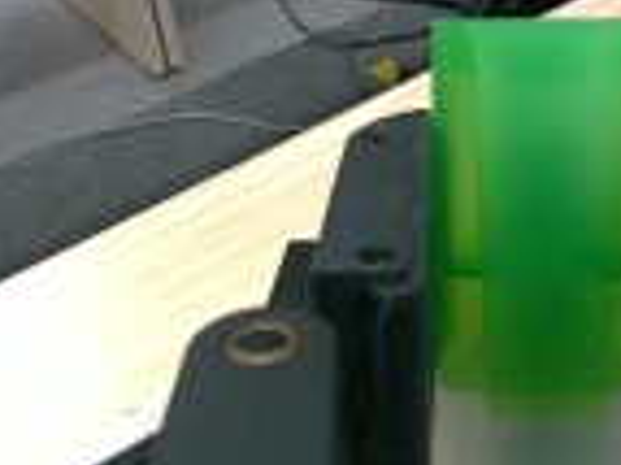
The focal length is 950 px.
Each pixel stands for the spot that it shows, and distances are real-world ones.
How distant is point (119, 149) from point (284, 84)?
0.29 meters

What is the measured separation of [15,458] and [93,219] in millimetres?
1196

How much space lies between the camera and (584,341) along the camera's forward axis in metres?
0.09

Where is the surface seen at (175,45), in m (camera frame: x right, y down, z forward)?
(-0.234, -0.334, 1.711)

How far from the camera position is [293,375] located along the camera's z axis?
2.65 inches

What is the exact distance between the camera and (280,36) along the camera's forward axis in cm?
178.0

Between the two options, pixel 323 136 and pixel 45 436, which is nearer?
pixel 45 436

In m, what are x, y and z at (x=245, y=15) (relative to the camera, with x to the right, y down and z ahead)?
(-0.123, -0.424, 1.850)

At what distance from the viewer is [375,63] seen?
167.6cm

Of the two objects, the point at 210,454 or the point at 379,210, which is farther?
the point at 379,210

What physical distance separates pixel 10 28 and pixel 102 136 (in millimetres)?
468

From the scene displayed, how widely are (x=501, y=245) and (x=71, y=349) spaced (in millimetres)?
250

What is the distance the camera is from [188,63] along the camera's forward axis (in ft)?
5.73

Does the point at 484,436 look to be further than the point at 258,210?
No

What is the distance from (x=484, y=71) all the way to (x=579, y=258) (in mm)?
20

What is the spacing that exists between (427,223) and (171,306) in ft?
0.83

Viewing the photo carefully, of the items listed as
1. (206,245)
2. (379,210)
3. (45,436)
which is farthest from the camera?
(206,245)

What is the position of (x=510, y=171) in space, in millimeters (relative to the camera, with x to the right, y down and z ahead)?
(19, -6, 89)

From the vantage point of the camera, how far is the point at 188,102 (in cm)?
165.9

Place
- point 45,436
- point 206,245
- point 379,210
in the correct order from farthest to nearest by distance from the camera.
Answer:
point 206,245
point 45,436
point 379,210

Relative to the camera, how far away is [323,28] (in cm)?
177.3

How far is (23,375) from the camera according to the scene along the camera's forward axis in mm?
315

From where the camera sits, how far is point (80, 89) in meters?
1.74
